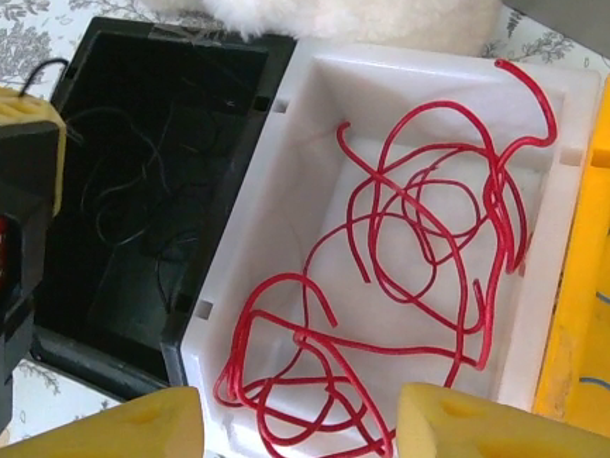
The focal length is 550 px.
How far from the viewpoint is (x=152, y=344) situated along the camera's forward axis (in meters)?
0.300

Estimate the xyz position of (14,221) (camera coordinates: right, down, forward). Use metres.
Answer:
(-0.059, -0.001, 0.111)

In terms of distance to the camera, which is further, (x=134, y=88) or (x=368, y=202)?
(x=134, y=88)

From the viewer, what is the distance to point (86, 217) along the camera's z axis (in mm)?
299

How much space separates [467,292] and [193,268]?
0.383 feet

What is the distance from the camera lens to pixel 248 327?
0.225 metres

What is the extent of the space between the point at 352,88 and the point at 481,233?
93 millimetres

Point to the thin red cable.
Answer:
(433,257)

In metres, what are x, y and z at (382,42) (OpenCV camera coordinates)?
(0.032, -0.076, 0.222)

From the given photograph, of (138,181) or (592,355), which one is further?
(138,181)

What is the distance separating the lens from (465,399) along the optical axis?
8.4cm

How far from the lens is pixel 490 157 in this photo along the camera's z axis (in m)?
0.191

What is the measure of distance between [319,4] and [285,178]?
7.3 centimetres

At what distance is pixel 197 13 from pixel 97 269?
17.8 cm

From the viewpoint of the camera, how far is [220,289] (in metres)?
0.213

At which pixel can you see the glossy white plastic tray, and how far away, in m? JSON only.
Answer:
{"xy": [324, 145], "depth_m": 0.267}

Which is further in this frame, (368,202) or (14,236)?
(368,202)

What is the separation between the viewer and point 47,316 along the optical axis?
0.291 metres

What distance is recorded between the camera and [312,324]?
0.906ft
